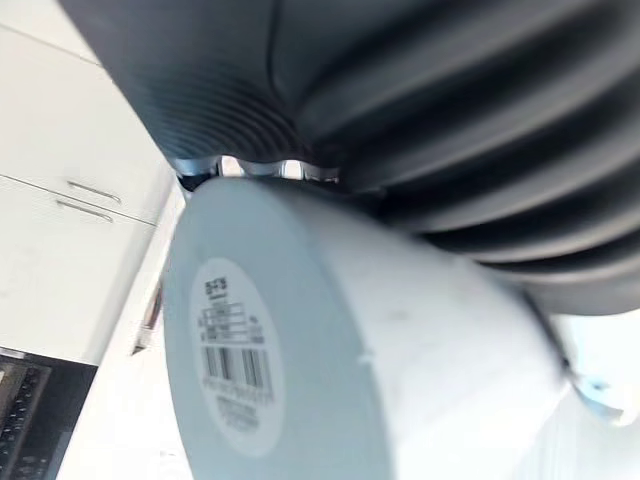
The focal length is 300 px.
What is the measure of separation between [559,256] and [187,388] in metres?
0.107

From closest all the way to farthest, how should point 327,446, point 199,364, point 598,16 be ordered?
point 598,16
point 327,446
point 199,364

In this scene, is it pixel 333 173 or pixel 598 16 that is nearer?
pixel 598 16

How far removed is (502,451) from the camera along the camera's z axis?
62 millimetres

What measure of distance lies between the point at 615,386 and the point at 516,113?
0.066 metres

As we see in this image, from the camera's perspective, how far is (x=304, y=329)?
0.202 feet

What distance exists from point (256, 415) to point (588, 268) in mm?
79

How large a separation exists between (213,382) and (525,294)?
0.277 ft

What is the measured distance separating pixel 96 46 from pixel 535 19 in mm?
74

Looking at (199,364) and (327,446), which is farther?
(199,364)

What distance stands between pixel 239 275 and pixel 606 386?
8.8 cm

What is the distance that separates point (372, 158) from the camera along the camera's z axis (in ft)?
0.202

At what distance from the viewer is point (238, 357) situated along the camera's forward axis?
0.078 metres

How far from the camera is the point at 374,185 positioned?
0.064m

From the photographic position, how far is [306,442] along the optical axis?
64 mm

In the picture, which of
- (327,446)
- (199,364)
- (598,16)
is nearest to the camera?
(598,16)

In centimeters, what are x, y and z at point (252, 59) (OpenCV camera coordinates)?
(-1.4, -3.4, 5.5)

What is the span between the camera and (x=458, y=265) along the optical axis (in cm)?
6.7

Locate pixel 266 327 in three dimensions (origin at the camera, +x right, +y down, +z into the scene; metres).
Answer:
(-0.015, 0.018, 0.070)

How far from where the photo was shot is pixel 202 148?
0.080m

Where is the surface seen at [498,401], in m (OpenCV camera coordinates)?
(0.034, 0.031, 0.062)

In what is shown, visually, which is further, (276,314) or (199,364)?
(199,364)

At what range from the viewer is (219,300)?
8.1 cm
